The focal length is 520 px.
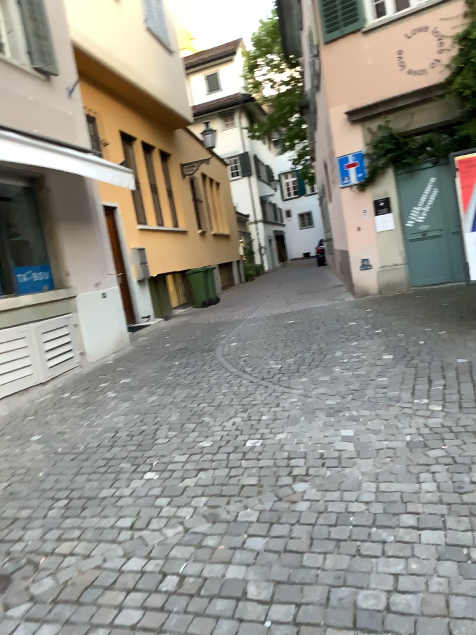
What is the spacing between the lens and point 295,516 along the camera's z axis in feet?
8.63

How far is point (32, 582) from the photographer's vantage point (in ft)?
7.80

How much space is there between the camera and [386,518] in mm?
2498

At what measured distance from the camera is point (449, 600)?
1917 mm

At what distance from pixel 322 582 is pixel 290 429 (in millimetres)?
1730

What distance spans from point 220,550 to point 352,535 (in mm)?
605

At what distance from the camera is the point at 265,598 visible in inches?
81.0

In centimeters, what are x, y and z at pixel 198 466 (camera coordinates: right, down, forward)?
(-25, 100, 336)

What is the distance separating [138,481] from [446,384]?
2570 millimetres

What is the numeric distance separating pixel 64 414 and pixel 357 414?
2.64 metres

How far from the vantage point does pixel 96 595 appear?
7.23ft

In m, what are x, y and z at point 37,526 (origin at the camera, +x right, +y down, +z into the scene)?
(-1.09, 1.18, 2.87)

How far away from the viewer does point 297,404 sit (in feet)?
14.3

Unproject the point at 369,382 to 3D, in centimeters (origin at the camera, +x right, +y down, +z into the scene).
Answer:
(118, 63, 466)

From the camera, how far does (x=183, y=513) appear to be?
2.80 meters

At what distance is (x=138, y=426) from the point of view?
427 cm
